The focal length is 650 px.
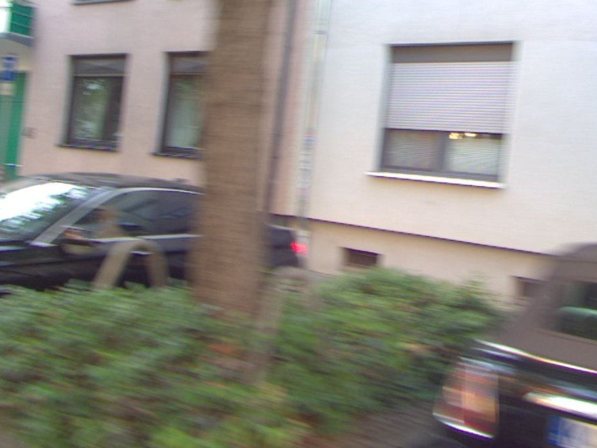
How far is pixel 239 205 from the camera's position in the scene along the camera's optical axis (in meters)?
3.49

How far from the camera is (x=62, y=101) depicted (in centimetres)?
1516

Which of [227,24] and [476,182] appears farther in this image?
[476,182]

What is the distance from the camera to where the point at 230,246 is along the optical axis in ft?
11.5

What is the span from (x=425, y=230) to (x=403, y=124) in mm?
1617

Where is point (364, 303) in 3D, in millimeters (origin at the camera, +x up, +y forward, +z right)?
(-682, 5860, 599)

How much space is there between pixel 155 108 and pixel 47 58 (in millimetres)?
3997

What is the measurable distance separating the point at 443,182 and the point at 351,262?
218 centimetres

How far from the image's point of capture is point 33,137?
15.7m

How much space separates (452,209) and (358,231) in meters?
1.73

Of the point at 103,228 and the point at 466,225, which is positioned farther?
the point at 466,225

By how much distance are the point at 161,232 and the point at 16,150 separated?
12480 millimetres

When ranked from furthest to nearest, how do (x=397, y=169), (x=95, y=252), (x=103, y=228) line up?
1. (x=397, y=169)
2. (x=103, y=228)
3. (x=95, y=252)

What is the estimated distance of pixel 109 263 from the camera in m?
4.35

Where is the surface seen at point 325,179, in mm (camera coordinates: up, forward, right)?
(686, 10464, 453)

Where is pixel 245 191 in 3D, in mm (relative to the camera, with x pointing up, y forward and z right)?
(167, 3508, -268)

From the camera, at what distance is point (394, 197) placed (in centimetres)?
964

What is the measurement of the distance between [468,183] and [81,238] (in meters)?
5.49

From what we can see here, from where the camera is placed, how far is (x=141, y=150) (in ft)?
43.8

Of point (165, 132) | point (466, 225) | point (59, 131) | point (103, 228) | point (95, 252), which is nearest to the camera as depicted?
point (95, 252)

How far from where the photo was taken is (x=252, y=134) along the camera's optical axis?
3459 mm

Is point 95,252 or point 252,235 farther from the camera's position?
point 95,252

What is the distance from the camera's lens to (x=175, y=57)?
1303 cm
